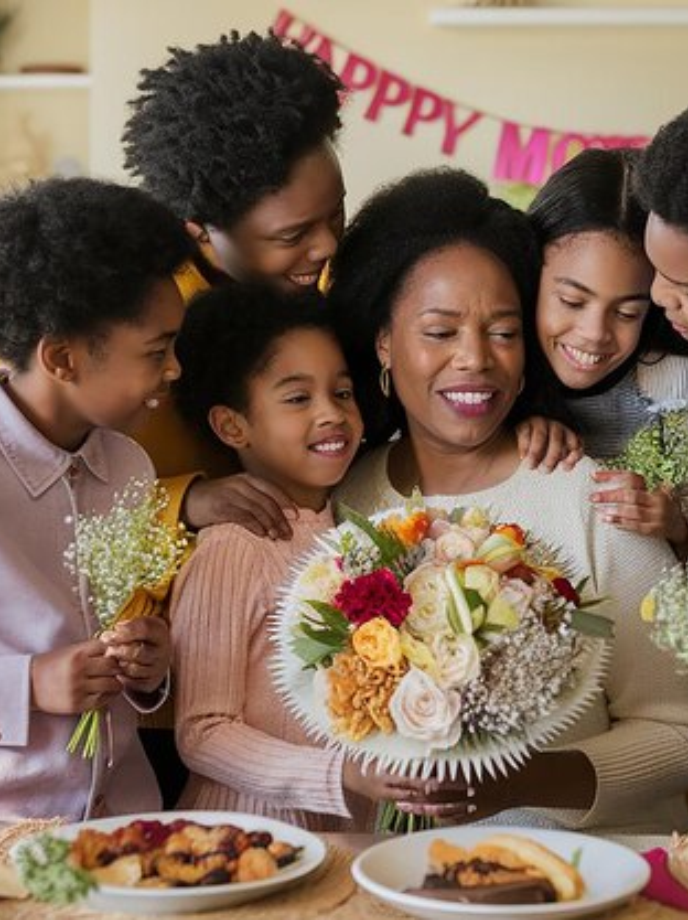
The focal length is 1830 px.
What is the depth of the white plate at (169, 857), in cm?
179.3
